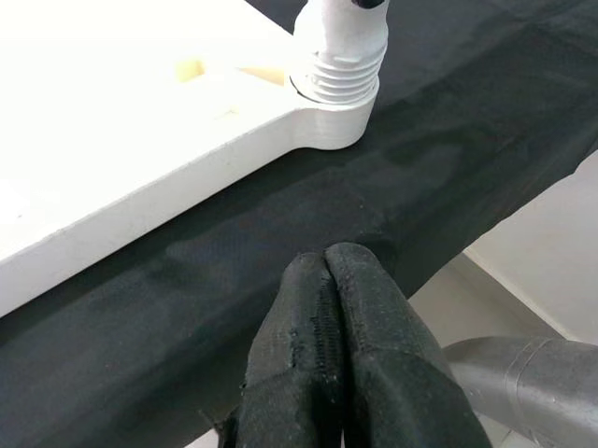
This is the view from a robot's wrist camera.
Of pixel (138, 422) and pixel (497, 189), nearest the camera position is pixel (138, 422).
Going straight from pixel (488, 70) to pixel (527, 172) covers 9 centimeters.
Comparing how far pixel (488, 70) and pixel (293, 212) are from the camera, the farther is pixel (488, 70).
The estimated depth of pixel (245, 251) from the camera is 21 centimeters.
Pixel (287, 55) appears at a camera distance of 23 centimeters.
Pixel (527, 172) has a depth from the camera of 27 centimeters.
A straight line from pixel (245, 251) to pixel (138, 422) would be 10 centimeters long.
